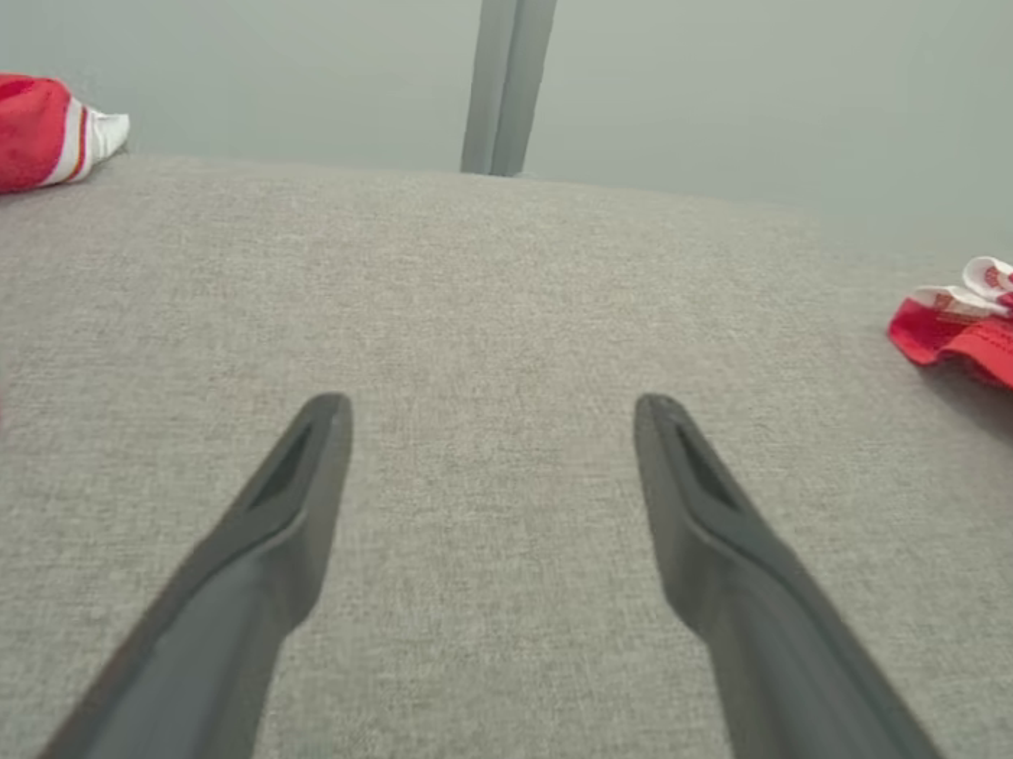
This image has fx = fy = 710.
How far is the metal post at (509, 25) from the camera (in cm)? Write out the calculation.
Real size ≈ 7.2 cm
Endpoints: (478, 21), (551, 31)
Size in the image = √((551 - 478)² + (31 - 21)²) = 74 px
Depth = focal length · real size / size in the image = 710 · 7.2 / 74 = 69.1 cm
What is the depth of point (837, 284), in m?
0.344
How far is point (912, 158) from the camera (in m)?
0.820
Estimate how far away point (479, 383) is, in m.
0.242
